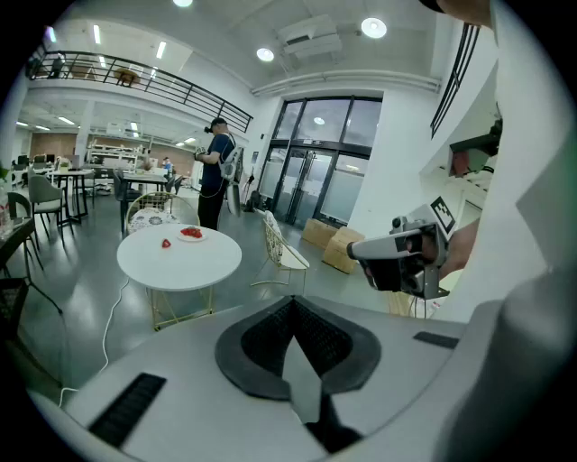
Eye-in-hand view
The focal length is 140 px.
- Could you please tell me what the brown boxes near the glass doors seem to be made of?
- They seem to be made of cardboard.
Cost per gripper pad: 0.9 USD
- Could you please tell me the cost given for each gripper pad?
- The cost given for each gripper pad is 0.9 USD.
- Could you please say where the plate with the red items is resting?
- On the round white table
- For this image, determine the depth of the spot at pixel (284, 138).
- 4.10 m
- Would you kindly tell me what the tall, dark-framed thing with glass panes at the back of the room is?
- A set of glass doors and windows
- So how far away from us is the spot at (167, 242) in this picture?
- 0.41 m
